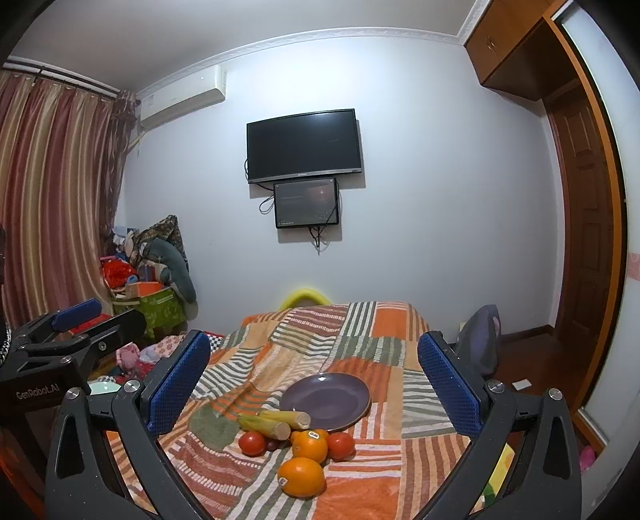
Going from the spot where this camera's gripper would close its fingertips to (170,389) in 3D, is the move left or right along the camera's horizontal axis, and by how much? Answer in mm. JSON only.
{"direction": "left", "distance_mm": 56}

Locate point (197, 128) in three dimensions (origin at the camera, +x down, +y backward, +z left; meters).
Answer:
(-1.061, -1.558, 0.893)

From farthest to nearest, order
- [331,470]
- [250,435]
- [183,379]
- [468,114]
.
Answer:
[468,114] → [250,435] → [331,470] → [183,379]

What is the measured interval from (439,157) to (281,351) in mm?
1478

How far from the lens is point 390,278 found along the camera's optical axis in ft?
5.015

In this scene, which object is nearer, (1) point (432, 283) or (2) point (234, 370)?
(2) point (234, 370)

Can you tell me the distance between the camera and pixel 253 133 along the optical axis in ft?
4.690

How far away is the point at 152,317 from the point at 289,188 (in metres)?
1.236

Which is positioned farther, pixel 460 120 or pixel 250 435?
pixel 460 120

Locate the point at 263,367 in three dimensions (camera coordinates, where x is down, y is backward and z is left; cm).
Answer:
(26.7, -60.6, 13.0)

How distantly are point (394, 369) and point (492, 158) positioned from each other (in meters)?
1.619

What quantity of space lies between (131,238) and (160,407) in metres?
2.022

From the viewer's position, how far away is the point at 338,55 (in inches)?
51.90

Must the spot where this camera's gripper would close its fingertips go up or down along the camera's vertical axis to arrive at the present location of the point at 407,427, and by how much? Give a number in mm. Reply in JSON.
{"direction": "down", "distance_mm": 259}

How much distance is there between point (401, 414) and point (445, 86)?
6.405 feet

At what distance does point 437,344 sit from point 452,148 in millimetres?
1714

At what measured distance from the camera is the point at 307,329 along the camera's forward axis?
79.5 cm

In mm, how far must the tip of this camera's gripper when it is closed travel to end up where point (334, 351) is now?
606

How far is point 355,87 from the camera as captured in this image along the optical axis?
1353 millimetres

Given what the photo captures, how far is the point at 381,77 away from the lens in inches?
51.56

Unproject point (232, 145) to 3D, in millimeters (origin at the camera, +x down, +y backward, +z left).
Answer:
(-846, -1543, 569)

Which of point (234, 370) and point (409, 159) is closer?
point (234, 370)

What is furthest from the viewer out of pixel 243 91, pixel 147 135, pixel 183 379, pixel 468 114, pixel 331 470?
pixel 147 135

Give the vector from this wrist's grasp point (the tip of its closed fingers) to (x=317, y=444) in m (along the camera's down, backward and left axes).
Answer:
(0.235, -0.175, -0.006)

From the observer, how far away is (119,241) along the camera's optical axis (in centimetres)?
156.6

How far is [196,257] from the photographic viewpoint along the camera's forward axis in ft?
5.607

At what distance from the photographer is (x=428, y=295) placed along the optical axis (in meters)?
1.507
